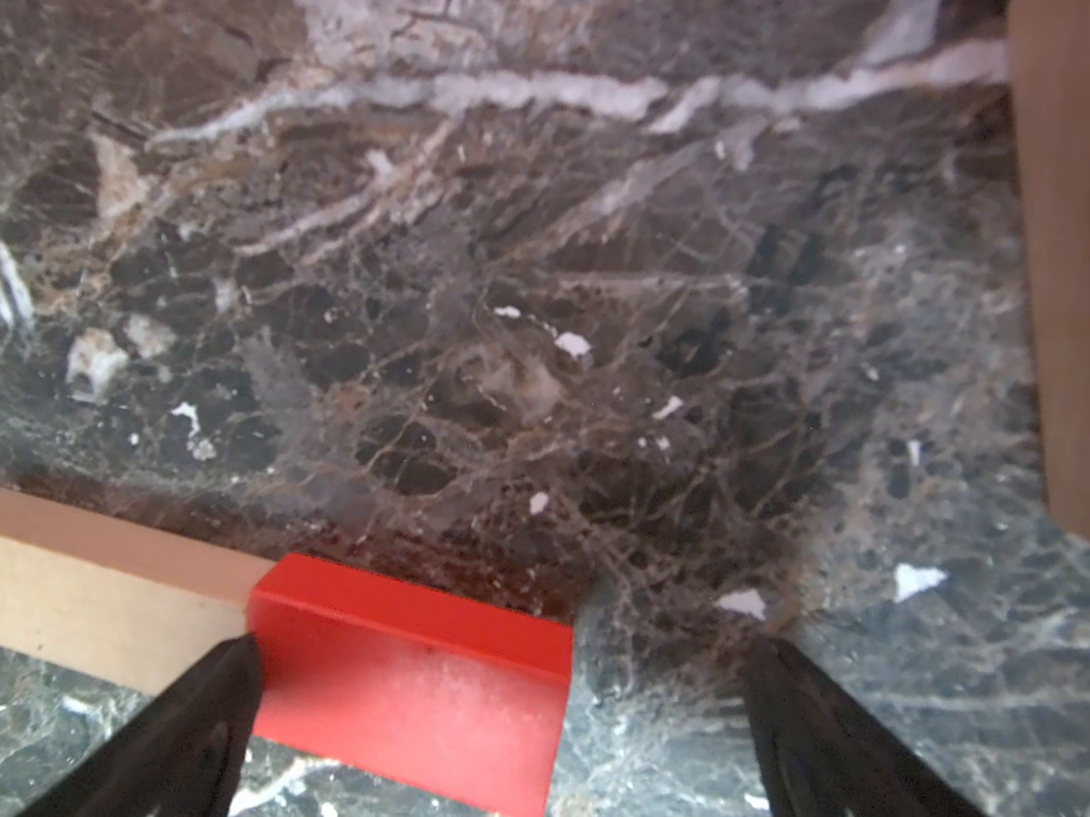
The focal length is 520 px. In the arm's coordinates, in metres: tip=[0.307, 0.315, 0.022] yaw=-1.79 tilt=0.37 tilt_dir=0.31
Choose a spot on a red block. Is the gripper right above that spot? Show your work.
Red block: at (414, 684)
Where the gripper would land: (500, 664)
Error right in the picture ≈ -0.014 m
Error up in the picture ≈ -0.001 m
Picture right, in the arm's axes = (cos(yaw), sin(yaw)) = (cos(-1.79), sin(-1.79)) = (-0.217, -0.976)
Picture up, in the arm's axes = (-sin(yaw), cos(yaw)) = (0.976, -0.217)
Move = error right × picture right + error up × picture up = -0.014 × (-0.217, -0.976) + (-0.001) × (0.976, -0.217) = (0.002, 0.014) m
New position = tip + move = (0.307, 0.315) + (0.002, 0.014) = (0.309, 0.329) m
Length of the move = √(0.002² + 0.014²) = 0.014 m
Lined up (within 0.02 m)? 0.014 < 0.02, so yes
